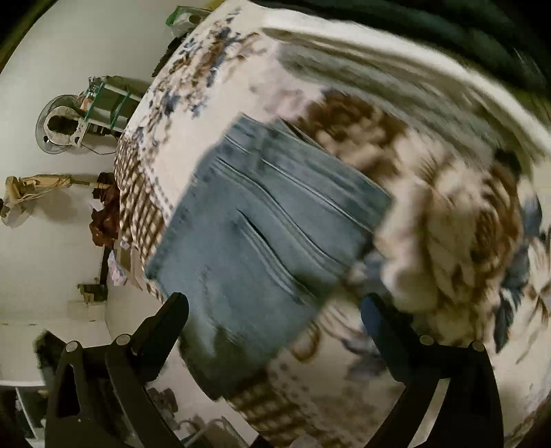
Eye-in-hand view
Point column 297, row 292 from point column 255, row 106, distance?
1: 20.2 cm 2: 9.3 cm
1: 20.2 cm
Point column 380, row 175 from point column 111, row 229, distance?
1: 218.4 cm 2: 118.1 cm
1: 218.4 cm
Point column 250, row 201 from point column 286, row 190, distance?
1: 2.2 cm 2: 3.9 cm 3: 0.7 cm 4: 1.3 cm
2: 3.9 cm
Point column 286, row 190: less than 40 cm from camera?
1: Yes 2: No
1: Yes
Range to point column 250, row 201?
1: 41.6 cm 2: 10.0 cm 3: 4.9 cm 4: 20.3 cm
4: 20.3 cm
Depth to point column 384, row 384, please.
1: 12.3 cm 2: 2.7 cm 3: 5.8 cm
1: 12.3 cm
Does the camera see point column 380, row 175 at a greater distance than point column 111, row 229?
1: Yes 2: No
2: No
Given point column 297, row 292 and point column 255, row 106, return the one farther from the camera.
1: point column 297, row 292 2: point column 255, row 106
2: point column 255, row 106
